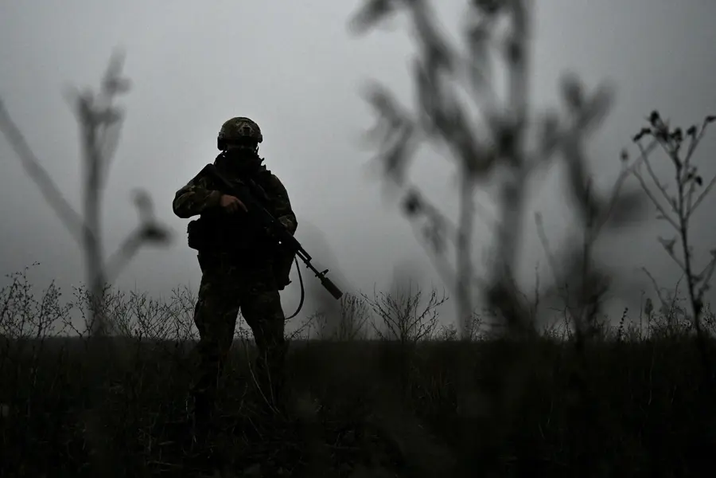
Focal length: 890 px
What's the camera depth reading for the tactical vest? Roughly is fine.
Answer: By my estimate, the tactical vest is 4.9 m from the camera.
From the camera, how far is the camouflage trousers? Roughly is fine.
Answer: From the viewpoint of this photo, the camouflage trousers are 4.9 m away.
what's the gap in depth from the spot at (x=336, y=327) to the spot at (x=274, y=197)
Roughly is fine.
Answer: With the spot at (x=336, y=327) set to zero depth, the spot at (x=274, y=197) sits at 2.9 m.
